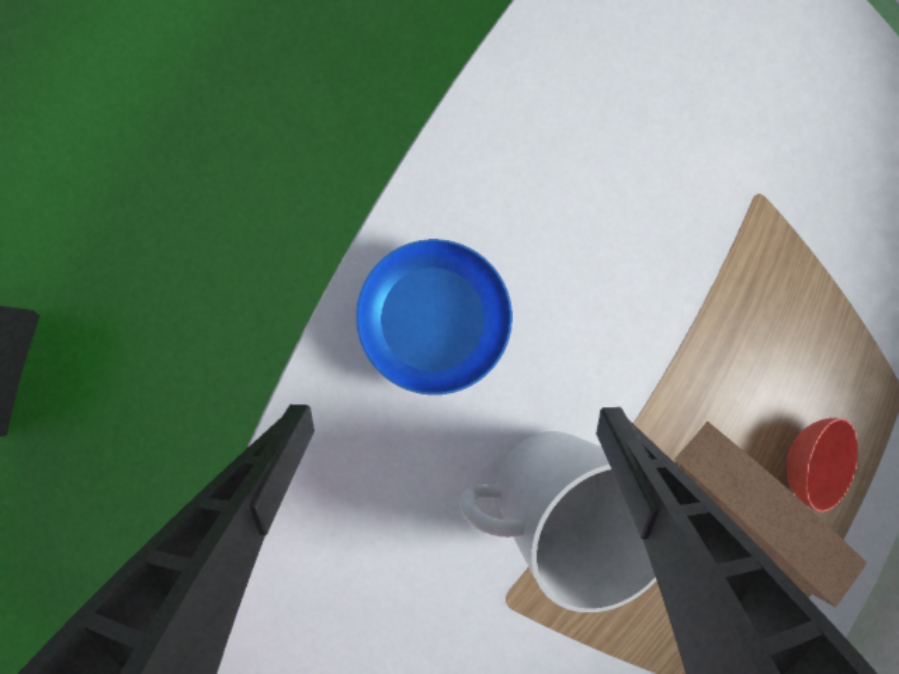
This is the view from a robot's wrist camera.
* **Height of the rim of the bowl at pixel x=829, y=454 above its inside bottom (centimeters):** 4.5
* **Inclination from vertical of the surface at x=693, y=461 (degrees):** 48
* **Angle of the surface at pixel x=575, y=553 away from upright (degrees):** 2
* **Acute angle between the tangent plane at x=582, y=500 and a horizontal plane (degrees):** 0
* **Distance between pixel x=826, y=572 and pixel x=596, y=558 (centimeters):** 20.9
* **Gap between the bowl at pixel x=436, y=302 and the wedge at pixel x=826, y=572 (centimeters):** 18.8
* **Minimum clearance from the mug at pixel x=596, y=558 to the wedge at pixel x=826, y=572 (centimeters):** 7.3
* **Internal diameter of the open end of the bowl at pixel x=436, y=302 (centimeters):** 10.2
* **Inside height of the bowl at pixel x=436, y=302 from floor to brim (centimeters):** 2.8
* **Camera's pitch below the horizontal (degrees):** 85
